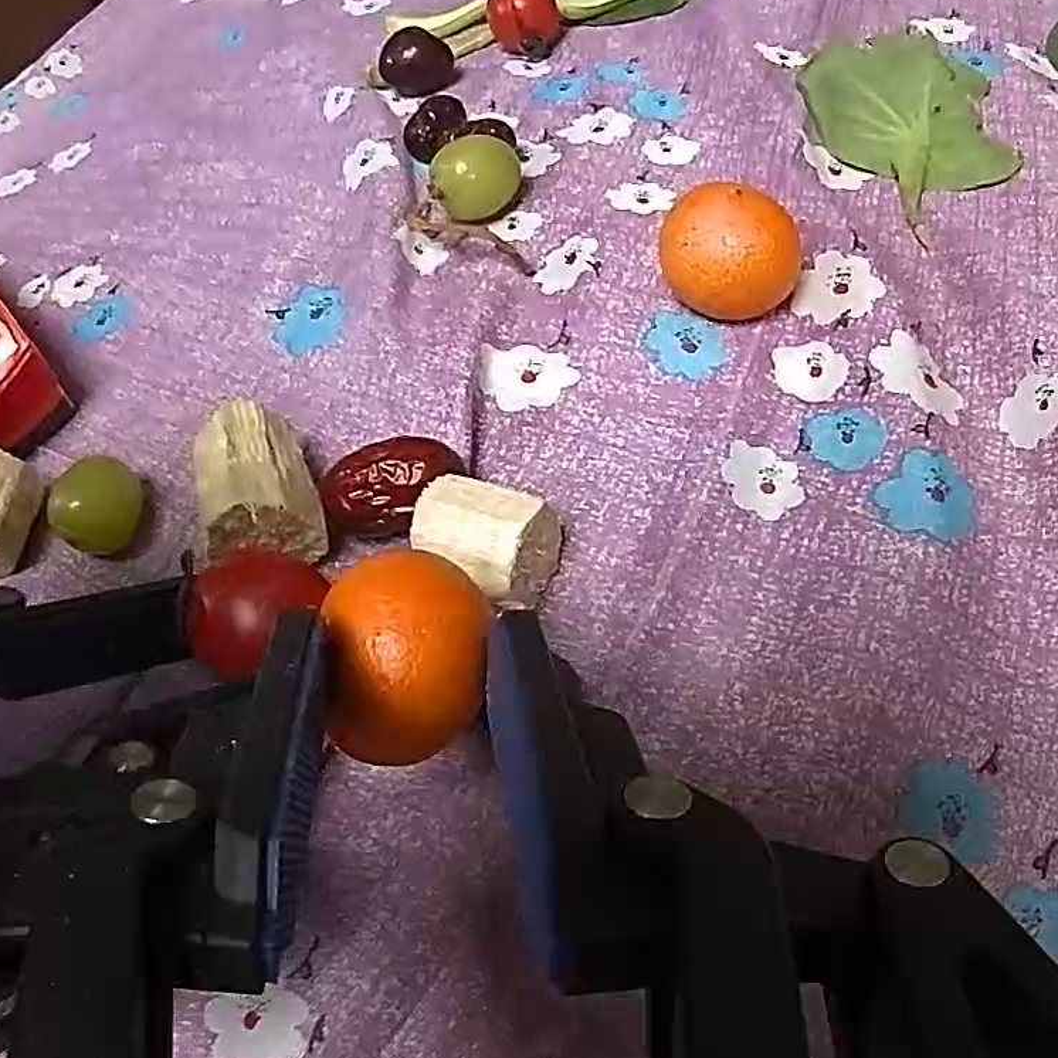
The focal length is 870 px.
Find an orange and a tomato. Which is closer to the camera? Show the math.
Orange: at (404, 614), depth ≈ 12.3 cm
Tomato: at (247, 589), depth ≈ 16.2 cm
Depths: 12.3 < 16.2
Closer: orange
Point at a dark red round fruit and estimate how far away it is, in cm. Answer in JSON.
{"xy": [413, 64], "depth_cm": 32.1}
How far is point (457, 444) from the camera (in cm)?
20.8
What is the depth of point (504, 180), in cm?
25.5
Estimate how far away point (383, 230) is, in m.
0.268
